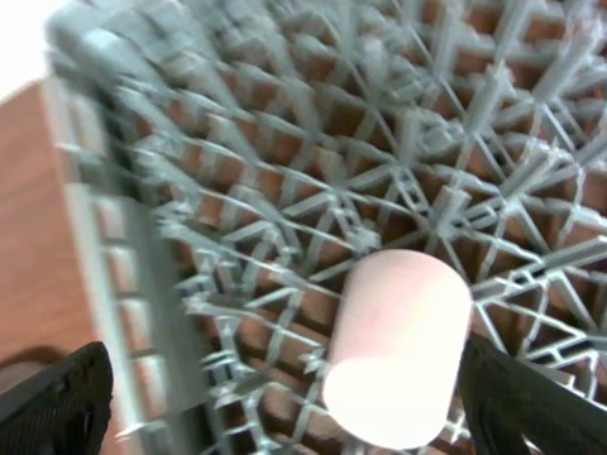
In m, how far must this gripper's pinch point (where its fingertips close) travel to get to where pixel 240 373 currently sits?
0.222

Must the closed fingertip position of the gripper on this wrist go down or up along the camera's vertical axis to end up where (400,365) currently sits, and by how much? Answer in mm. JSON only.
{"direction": "down", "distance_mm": 29}

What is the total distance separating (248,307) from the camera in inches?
12.20

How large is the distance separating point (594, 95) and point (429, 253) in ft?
0.532

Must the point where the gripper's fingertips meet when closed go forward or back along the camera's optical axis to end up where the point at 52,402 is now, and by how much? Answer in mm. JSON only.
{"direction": "back", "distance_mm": 26}

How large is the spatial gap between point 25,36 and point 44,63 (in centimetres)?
12.8

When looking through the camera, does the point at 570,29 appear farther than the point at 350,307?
Yes

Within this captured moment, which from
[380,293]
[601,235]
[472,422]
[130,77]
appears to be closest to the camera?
[472,422]

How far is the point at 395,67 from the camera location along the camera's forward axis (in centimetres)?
33.1

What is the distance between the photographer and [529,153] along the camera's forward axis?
0.980 ft

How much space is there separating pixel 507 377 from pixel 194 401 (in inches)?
9.71

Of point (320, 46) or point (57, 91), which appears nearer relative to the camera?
point (57, 91)

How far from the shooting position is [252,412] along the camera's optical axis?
0.957ft

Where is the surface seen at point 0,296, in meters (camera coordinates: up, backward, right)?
(-0.066, -0.373, -0.291)

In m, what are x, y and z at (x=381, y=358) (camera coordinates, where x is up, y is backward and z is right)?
(-0.061, -0.194, 0.036)

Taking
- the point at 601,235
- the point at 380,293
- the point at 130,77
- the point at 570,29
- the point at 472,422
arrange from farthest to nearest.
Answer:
the point at 130,77 → the point at 570,29 → the point at 601,235 → the point at 380,293 → the point at 472,422

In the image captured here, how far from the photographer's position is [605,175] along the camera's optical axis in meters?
0.290

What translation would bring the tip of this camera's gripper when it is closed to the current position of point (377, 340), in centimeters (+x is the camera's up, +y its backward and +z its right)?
(-1.9, -10.3, 4.2)

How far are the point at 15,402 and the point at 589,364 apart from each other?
0.994 ft

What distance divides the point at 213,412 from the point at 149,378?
7.3 cm

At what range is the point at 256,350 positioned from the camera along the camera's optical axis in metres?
0.315

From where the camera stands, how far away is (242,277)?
31.9 cm

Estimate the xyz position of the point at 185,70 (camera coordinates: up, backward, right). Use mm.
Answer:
(146, -372, -110)

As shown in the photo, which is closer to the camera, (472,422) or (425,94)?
(472,422)

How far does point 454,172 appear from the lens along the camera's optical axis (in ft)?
0.987

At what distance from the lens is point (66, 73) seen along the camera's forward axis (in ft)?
1.004

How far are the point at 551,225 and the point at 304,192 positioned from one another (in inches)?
6.87
